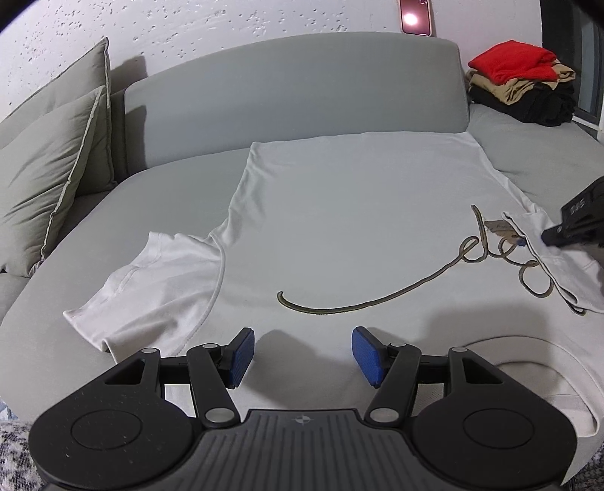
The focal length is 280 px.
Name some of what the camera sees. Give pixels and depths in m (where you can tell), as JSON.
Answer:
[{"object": "white T-shirt", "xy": [339, 226], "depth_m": 0.276}, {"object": "speckled white wall", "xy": [188, 34]}, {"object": "grey sofa", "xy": [377, 94], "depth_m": 0.478}]

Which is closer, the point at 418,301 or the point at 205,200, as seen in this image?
the point at 418,301

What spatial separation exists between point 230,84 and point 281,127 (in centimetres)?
16.1

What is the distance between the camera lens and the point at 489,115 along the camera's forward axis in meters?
0.432

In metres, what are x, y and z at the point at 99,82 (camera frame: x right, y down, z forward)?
(-0.516, -0.481, 0.475)

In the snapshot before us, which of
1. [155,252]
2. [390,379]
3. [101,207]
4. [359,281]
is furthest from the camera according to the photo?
[101,207]

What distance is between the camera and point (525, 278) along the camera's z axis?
18.5cm

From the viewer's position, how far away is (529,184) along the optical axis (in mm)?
303

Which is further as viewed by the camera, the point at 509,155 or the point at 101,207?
the point at 101,207

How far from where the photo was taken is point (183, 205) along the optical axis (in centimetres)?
37.4

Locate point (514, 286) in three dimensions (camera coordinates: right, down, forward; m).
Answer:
(0.177, 0.016, 0.182)

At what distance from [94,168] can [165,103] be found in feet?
0.796

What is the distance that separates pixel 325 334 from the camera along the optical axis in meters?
0.180

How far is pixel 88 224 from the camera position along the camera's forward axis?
41.5 cm

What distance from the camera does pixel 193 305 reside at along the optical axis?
8.19 inches

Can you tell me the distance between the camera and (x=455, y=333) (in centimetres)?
16.3

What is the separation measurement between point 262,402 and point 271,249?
0.147 m

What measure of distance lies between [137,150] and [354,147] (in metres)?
0.547
